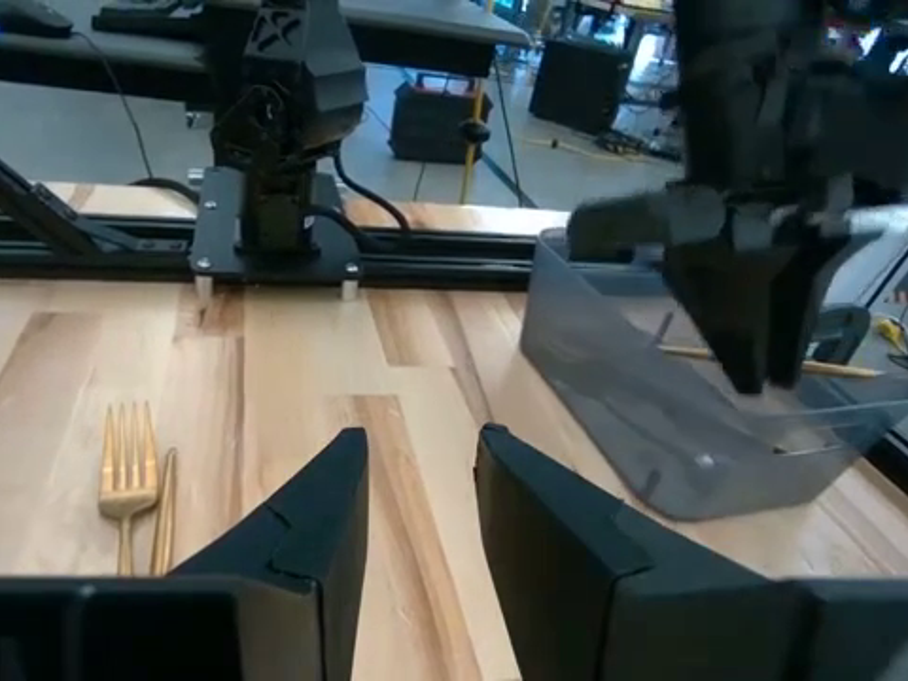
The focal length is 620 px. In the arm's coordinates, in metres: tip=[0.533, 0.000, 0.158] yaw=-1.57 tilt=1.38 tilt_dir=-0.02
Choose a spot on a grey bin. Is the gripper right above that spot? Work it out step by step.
Grey bin: pixel (715, 405)
Where the gripper would land: below the picture
Offset right in the picture ~ 0.161 m
Offset up in the picture ~ 0.145 m
Picture right, in the arm's axes = (cos(yaw), sin(yaw)) = (cos(-1.57), sin(-1.57)) = (0.001, -1.000)
Picture up, in the arm's axes = (-sin(yaw), cos(yaw)) = (1.000, 0.001)
Move = offset right * picture right + offset up * picture up = 0.161 * (0.001, -1.000) + 0.145 * (1.000, 0.001) = (0.145, -0.161) m
Target = tip + move = (0.533, 0.000) + (0.145, -0.161) = (0.678, -0.161) m
Distance to move = sqrt(0.145**2 + (-0.161)**2) = 0.217 m
Lined up (within 0.02 m)? 0.217 >= 0.02, so no
